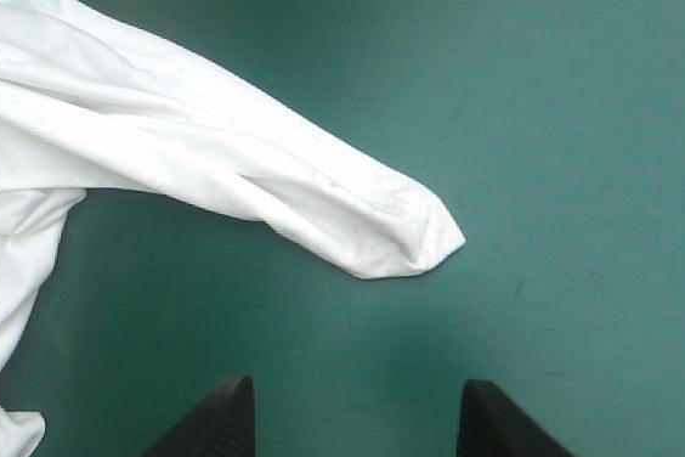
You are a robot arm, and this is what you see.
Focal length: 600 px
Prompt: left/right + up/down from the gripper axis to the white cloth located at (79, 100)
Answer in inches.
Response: 6.1 inches to the left; 1.5 inches up

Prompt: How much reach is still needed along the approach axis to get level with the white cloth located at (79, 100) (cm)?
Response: about 25.2 centimeters

